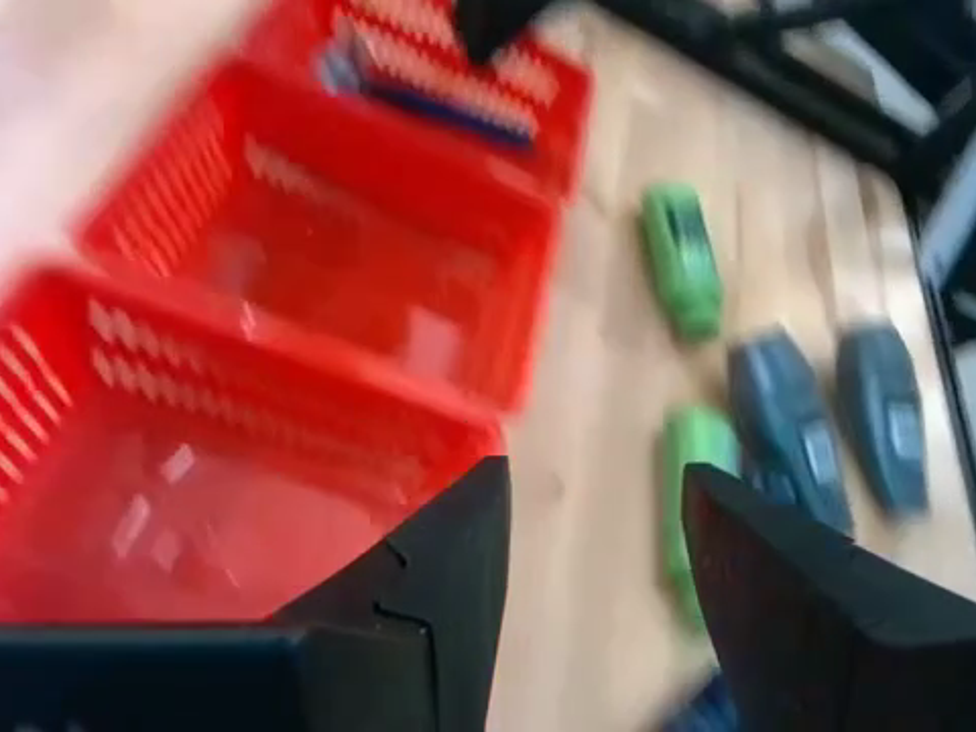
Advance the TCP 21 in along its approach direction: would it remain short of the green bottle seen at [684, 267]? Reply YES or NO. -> NO
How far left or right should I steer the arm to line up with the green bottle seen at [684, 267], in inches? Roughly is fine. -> 3 to the right
